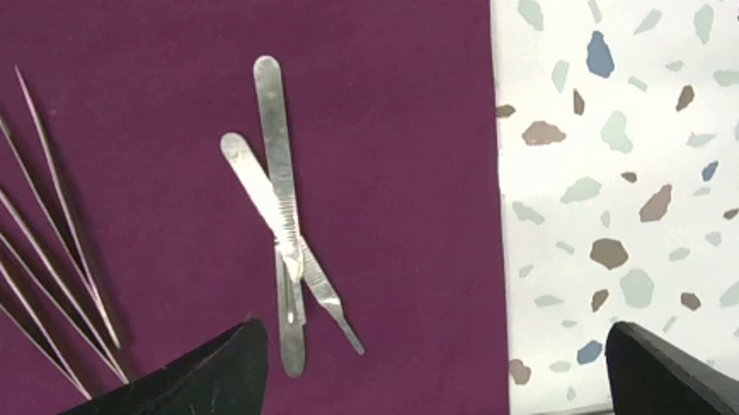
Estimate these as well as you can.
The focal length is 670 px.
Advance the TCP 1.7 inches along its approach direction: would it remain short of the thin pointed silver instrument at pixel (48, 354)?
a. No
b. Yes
b
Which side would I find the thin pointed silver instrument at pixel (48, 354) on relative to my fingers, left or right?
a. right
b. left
b
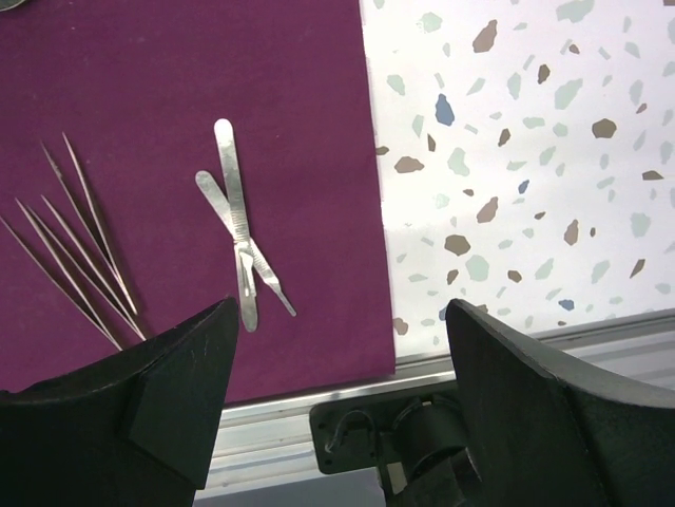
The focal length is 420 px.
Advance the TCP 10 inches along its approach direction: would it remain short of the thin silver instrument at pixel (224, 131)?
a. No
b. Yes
a
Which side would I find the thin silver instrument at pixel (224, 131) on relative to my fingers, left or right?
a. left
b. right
a
